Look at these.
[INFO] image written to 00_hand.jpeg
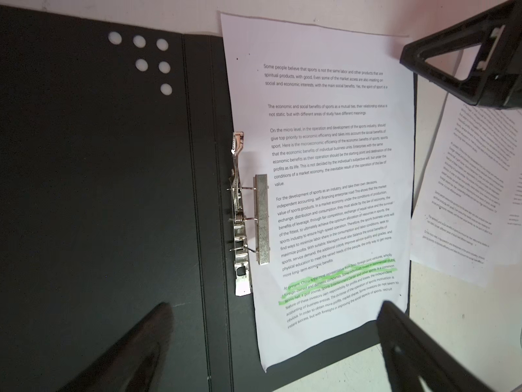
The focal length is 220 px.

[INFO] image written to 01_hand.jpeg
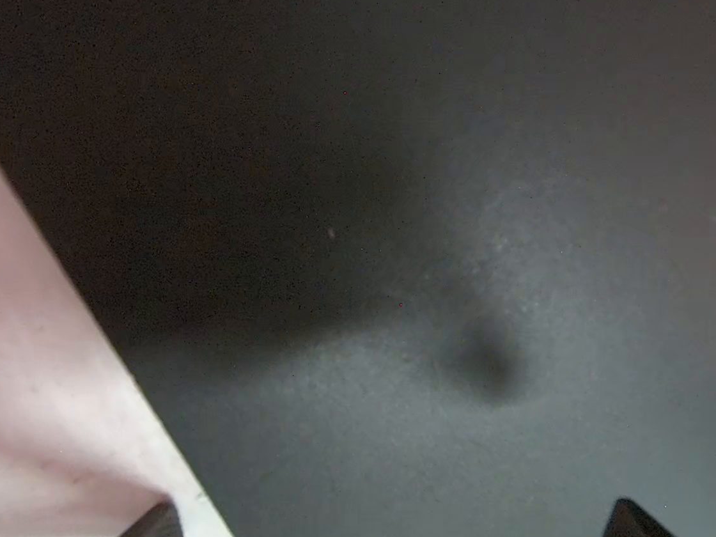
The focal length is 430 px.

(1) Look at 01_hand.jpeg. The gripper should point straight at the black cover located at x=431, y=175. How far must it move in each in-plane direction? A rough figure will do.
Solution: 0 in to the right and 3 in up should do it.
